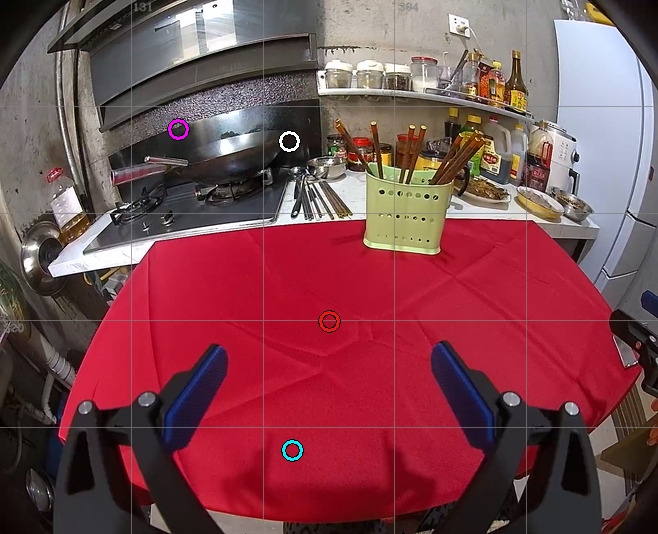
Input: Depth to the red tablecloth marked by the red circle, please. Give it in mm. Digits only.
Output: 324
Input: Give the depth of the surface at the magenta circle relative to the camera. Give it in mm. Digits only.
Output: 703
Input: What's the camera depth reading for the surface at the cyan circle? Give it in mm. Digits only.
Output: 199
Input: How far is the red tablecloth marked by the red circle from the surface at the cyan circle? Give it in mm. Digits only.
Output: 170
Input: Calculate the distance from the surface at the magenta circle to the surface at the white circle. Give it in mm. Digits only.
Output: 440
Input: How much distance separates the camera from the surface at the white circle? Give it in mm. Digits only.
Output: 787
